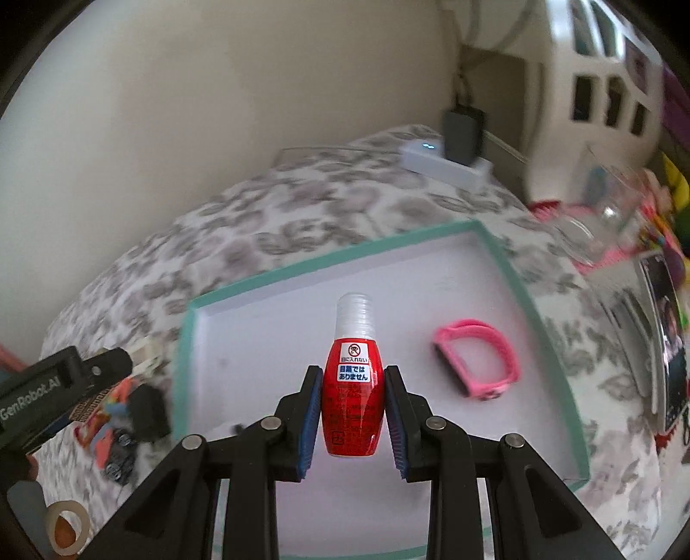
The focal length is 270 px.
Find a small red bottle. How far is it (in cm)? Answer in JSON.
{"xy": [352, 401], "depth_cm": 10.2}
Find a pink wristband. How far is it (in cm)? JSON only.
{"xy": [477, 360], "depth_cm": 17.7}
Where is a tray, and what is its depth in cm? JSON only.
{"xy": [509, 267], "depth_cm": 18.3}
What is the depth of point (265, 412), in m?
0.192
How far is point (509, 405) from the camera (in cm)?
15.4
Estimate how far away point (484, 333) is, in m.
0.177
